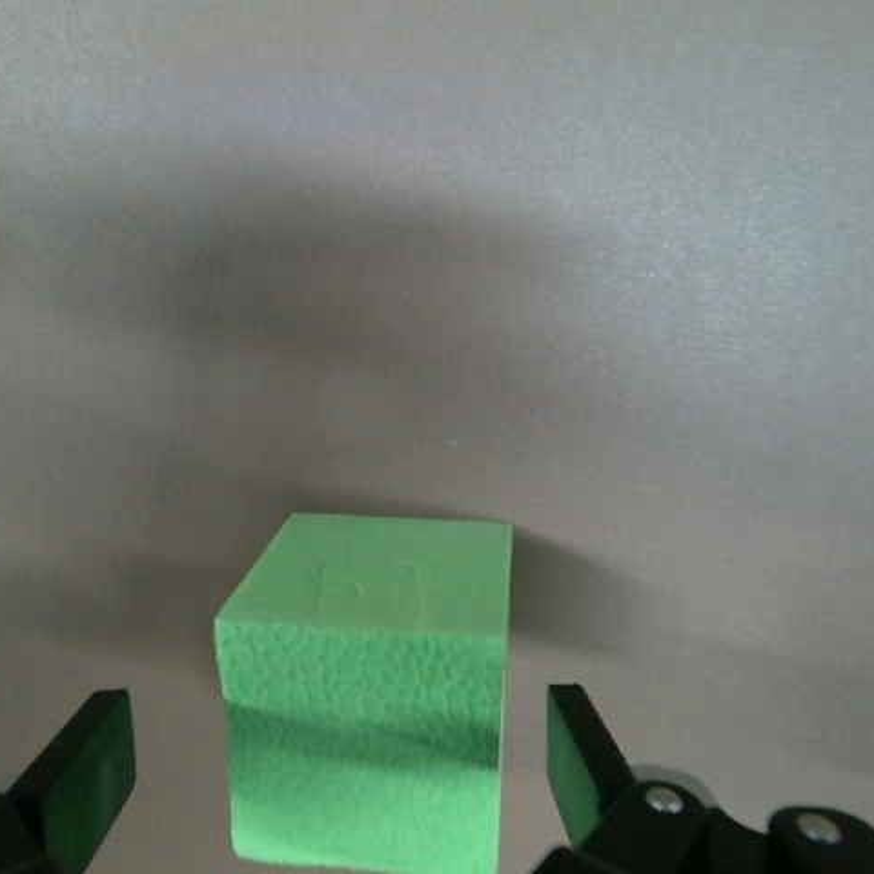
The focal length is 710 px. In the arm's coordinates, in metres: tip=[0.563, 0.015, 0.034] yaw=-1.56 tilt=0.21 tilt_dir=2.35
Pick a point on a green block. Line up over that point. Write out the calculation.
Green block: at (361, 636)
Going straight down, the gripper lands at: (342, 696)
Error right in the image ≈ 0.009 m
Error up in the image ≈ 0.030 m
Image right, in the arm's axes = (cos(yaw), sin(yaw)) = (cos(-1.56), sin(-1.56)) = (0.011, -1.000)
Image up, in the arm's axes = (-sin(yaw), cos(yaw)) = (1.000, 0.011)
Move = error right × image right + error up × image up = 0.009 × (0.011, -1.000) + 0.030 × (1.000, 0.011) = (0.030, -0.009) m
New position = tip + move = (0.563, 0.015) + (0.030, -0.009) = (0.593, 0.006) m
Distance to move = √(0.030² + (-0.009)²) = 0.031 m
Lined up before moving (within 0.02 m)? 0.031 ≥ 0.02, so no
